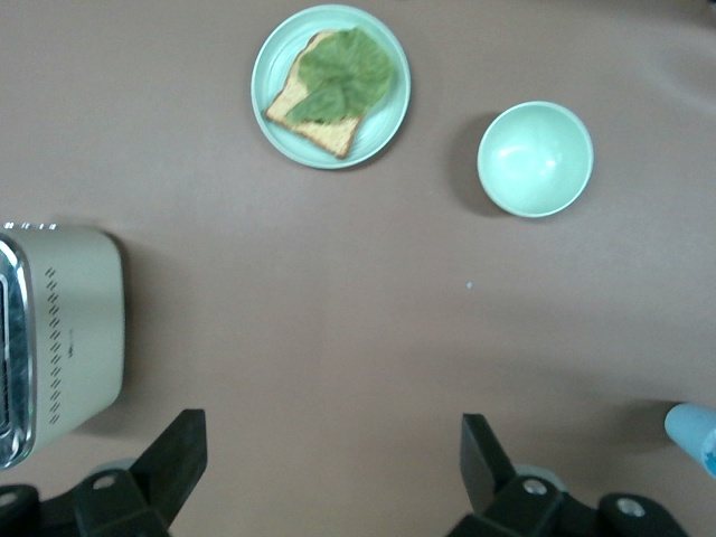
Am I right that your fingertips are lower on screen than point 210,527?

No.

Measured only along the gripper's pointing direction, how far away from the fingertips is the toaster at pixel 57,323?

The along-axis distance from the fingertips to the toaster at pixel 57,323 works out to 30 centimeters.

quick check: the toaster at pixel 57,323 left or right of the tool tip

To bring the tool in line with the toaster at pixel 57,323, nudge it left.

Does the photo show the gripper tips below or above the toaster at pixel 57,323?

In the photo, the gripper tips are below the toaster at pixel 57,323.

